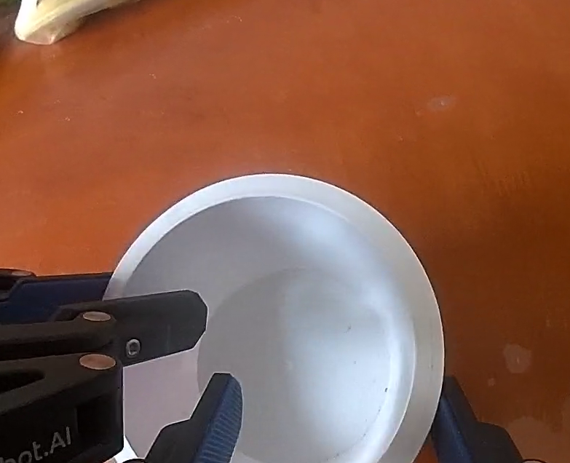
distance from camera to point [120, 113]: 10.0 in
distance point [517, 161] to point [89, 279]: 7.2 in
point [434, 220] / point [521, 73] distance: 4.1 in
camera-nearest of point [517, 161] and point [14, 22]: point [517, 161]
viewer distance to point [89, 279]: 5.4 in
